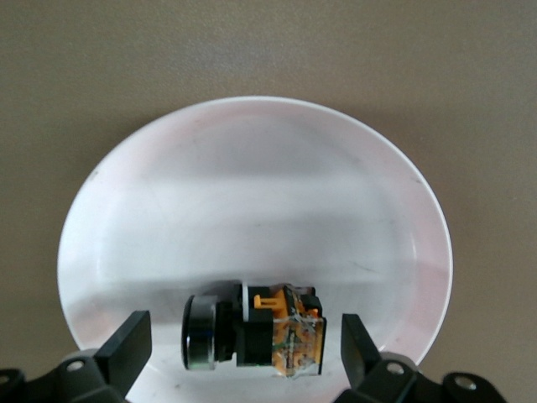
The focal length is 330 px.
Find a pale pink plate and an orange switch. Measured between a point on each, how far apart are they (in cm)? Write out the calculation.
Pale pink plate: pixel (252, 193), depth ≈ 15.6 cm
Orange switch: pixel (261, 336), depth ≈ 14.7 cm
Offset across the image ≈ 6.5 cm
Depth offset = 15.6 - 14.7 = 0.9 cm
Total distance = √(offset across the image² + depth offset²) = √(6.5² + 0.9²) = 6.6 cm
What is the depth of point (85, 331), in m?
0.159
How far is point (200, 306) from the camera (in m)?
0.154
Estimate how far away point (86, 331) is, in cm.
15.9
